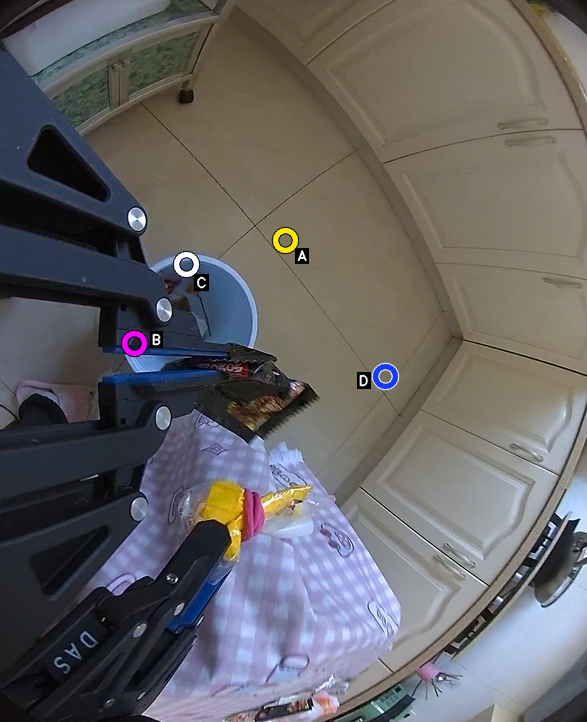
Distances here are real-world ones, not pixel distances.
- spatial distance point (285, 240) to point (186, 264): 365 millimetres
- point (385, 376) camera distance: 1119 millimetres
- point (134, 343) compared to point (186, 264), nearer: Point (134, 343)
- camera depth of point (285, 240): 785 millimetres
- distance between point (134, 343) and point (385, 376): 1126 millimetres
